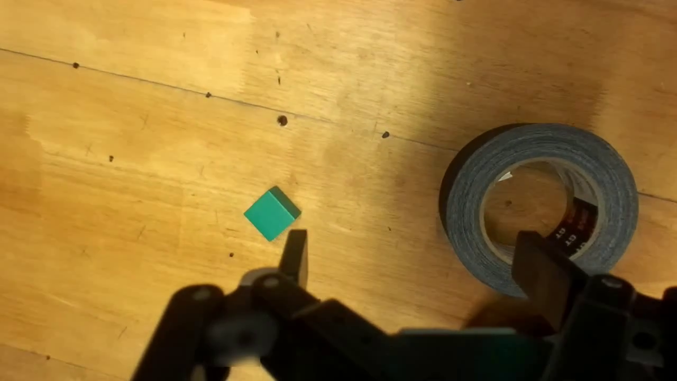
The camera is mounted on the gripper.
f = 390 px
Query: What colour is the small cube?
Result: Green
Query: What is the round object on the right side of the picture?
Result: A roll of tape
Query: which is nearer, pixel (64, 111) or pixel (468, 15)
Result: pixel (468, 15)
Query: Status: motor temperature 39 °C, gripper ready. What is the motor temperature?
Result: 39 °C
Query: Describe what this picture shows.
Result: A small green cube and a roll of tape sit on a wooden surface, with a dark gripper at the bottom of the view.
